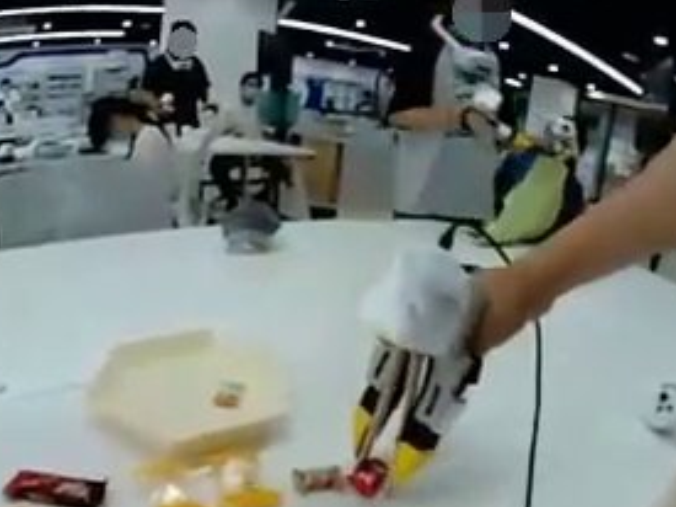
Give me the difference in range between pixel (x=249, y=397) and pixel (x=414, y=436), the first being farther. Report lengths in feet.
Roughly 0.4 feet.
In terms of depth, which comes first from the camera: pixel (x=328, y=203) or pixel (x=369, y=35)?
Pixel (x=328, y=203).
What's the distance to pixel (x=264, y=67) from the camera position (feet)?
Roughly 12.6 feet.
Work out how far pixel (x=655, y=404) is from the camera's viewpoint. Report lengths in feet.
Roughly 2.0 feet.
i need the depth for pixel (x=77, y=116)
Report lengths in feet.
Roughly 17.9 feet.
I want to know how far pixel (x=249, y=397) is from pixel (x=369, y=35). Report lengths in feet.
Roughly 20.1 feet.
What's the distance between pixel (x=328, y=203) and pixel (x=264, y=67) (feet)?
Roughly 5.0 feet.
